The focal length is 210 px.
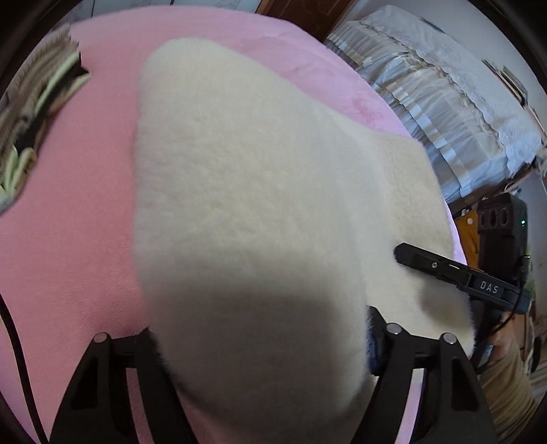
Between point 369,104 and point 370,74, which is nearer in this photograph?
point 369,104

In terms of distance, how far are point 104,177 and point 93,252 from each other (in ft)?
0.185

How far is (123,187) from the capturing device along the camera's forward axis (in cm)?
11.4

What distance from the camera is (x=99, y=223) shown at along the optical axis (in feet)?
0.326

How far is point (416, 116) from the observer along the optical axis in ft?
2.474

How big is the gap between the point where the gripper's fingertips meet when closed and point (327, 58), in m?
0.715

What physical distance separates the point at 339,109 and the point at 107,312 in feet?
1.280

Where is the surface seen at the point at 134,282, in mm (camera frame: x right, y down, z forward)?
(-77, 29, 97)

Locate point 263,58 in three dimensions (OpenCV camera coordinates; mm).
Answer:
(-17, -326, 297)

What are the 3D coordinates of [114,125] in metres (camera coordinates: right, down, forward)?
(-0.138, -0.092, 0.126)

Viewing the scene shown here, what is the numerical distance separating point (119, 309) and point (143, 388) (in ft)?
0.217

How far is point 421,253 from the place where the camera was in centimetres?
14.0

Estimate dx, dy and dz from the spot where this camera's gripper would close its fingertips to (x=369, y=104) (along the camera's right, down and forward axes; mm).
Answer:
(228, -334, 261)

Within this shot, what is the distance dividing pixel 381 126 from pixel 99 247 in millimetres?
479

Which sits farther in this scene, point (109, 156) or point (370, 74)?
point (370, 74)

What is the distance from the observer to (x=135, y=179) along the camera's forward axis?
118 millimetres

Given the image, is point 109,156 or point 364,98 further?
point 364,98

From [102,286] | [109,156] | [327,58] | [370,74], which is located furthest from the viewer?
[370,74]

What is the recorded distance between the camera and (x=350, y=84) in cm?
41.7

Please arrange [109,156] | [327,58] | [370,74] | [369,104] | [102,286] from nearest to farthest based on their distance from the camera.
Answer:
[102,286]
[109,156]
[369,104]
[327,58]
[370,74]

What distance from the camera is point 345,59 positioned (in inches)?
41.91

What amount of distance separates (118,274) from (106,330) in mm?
34

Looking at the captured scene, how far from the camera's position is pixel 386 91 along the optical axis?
0.840m

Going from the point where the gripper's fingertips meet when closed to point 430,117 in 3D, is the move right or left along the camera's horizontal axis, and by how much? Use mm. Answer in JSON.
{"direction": "right", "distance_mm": 778}

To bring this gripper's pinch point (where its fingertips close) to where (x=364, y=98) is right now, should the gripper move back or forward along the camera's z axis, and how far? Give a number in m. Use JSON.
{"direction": "forward", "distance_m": 0.274}

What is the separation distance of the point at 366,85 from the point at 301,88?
38.6cm

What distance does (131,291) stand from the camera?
0.307 feet
